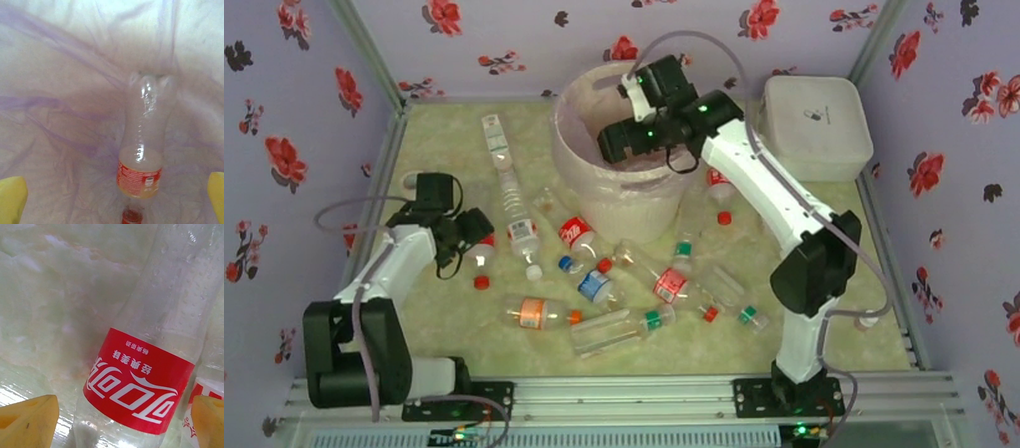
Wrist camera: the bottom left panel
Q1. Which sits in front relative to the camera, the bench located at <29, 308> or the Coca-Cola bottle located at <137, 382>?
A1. That would be the Coca-Cola bottle.

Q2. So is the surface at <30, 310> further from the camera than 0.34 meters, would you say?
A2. No.

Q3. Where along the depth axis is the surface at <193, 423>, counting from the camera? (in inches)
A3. Maybe 3.5 inches.

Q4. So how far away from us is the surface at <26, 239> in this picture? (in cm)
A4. Roughly 13.4 centimeters from the viewpoint.

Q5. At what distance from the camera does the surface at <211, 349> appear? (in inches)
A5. About 5.7 inches.

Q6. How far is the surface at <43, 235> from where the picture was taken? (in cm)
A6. That's 13.6 centimeters.

